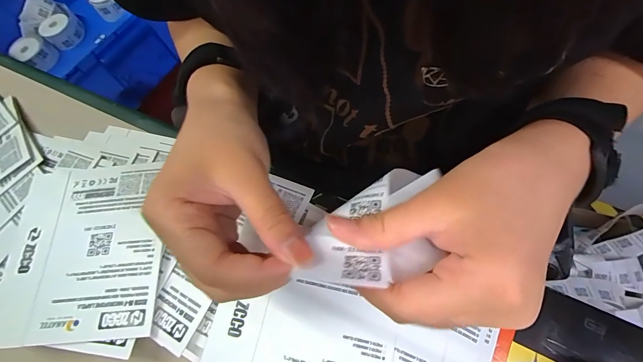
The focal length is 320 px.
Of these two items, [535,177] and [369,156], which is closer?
[535,177]

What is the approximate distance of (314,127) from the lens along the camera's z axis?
0.264 m

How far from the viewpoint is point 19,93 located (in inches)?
13.44

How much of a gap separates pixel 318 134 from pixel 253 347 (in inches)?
6.28

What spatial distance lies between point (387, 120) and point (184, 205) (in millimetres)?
118

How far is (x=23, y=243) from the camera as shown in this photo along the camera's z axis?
9.49 inches

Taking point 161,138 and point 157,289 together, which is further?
point 161,138

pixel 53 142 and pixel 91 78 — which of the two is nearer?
pixel 53 142

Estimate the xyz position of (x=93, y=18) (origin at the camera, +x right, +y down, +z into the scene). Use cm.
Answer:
(-56.9, -40.9, 83.4)

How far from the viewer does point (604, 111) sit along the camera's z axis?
0.158m

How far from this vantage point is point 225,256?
0.448 ft

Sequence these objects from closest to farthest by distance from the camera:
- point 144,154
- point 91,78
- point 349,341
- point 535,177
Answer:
point 535,177
point 349,341
point 144,154
point 91,78

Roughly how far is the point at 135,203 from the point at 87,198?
0.127 ft

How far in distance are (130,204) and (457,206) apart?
22.4cm

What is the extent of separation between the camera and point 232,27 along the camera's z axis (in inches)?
10.58

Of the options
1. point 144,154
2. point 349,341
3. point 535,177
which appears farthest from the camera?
point 144,154

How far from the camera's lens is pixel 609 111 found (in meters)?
0.158

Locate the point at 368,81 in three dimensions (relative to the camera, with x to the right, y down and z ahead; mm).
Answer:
(28, -58, 185)

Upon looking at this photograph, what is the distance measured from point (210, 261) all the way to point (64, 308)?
15.3 centimetres

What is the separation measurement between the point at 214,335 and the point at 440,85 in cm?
19.4

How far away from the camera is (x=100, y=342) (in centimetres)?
20.9

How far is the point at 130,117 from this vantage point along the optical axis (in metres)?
0.313

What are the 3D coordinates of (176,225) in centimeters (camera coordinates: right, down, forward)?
(-6.0, 1.8, 13.8)
